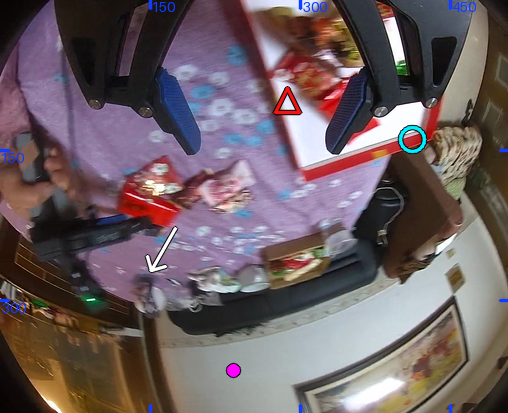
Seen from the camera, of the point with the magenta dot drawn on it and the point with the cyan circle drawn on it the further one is the point with the magenta dot drawn on it.
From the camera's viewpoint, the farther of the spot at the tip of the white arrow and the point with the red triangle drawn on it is the spot at the tip of the white arrow.
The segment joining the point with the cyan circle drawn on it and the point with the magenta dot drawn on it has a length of 194.2 cm.
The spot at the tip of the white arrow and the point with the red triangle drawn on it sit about 51.6 cm from each other.
